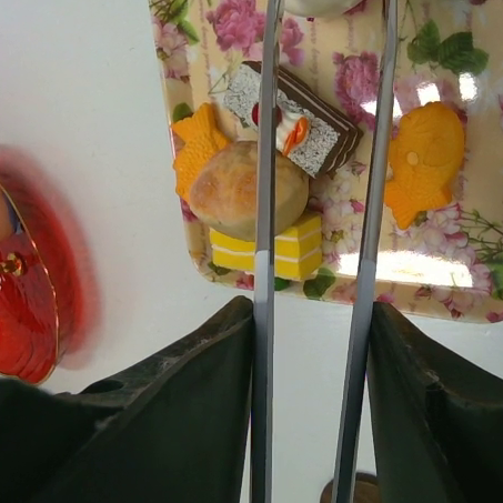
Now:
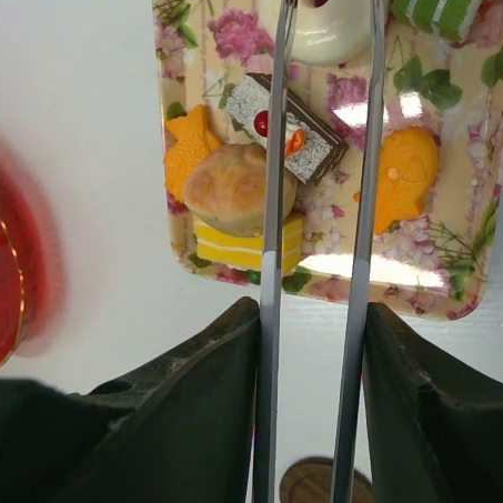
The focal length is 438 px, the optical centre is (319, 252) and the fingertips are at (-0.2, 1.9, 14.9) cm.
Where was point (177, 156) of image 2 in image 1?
[185, 159]
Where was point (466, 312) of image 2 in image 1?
out of view
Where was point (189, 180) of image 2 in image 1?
[193, 184]
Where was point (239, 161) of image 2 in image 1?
[242, 159]
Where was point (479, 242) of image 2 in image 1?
out of view
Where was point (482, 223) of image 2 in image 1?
out of view
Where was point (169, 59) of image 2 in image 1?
[171, 58]
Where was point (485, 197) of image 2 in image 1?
out of view
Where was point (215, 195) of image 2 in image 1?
[219, 198]
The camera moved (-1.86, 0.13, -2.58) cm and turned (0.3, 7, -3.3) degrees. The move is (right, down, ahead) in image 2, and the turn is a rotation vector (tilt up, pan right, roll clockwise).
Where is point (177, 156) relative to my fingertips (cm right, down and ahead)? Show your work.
In image 1: (185, 159)
Lens distortion: small
With the camera's turn undone = (185, 159) rotated by (-0.3, -7, 3.3) degrees = (130, 148)
Shift in x = 130 - 177 = -47 px
Pixels from centre = 130 - 319 = -189 px
Depth = (focal length × move right - pixels from centre × move ahead) / shift = (438 × (-1.86) - (-189) × (-2.58)) / (-47) = (-814.68 - 487.62) / (-47) = -1302.3 / (-47) = 27.7 cm
Right of the camera = (x - centre x) × depth / focal length = (177 - 319) × 27.7 / 438 = -9.0 cm
Down from the camera = (y - centre y) × depth / focal length = (156 - 252) × 27.7 / 438 = -6.1 cm
Offset = (right, down, depth) - fingertips = (-9.0, -6.1, 27.7) - (-0.2, 1.9, 14.9) = (-8.8, -8.0, 12.8) cm
If I closed now, would that point be between the fingertips? no
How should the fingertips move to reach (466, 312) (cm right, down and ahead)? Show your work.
In image 1: out of view, so can't triangulate
Depth by eye ≈ 24.2 cm
Right of the camera = (x - centre x) × depth / focal length = (466 - 319) × 24.2 / 438 = 8.1 cm
Down from the camera = (y - centre y) × depth / focal length = (312 - 252) × 24.2 / 438 = 3.3 cm
Offset = (right, down, depth) - fingertips = (8.1, 3.3, 24.2) - (-0.2, 1.9, 14.9) = (8.3, 1.4, 9.3) cm
If I closed now, would that point be between the fingertips? no
